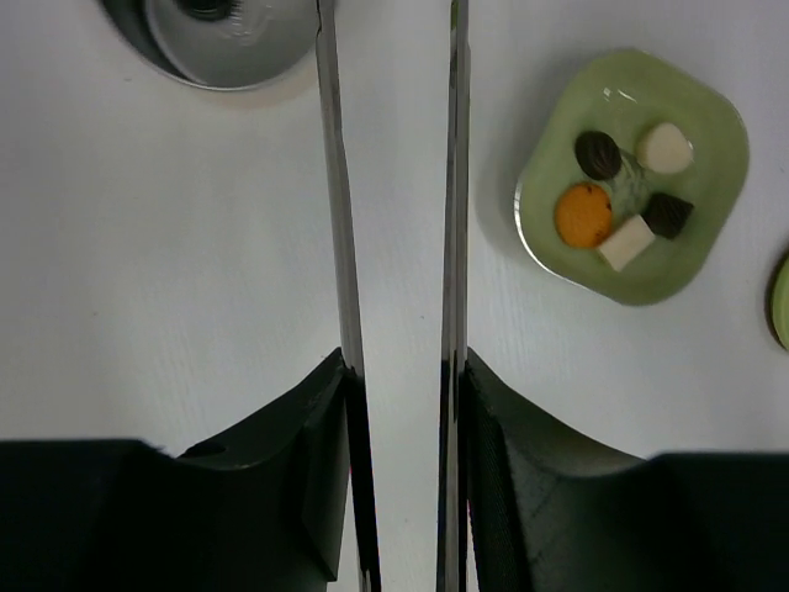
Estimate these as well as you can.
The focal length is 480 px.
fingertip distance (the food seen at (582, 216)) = 0.225 m
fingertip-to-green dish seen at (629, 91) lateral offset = Right: 0.141 m
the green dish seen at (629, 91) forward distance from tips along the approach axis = 0.213 m
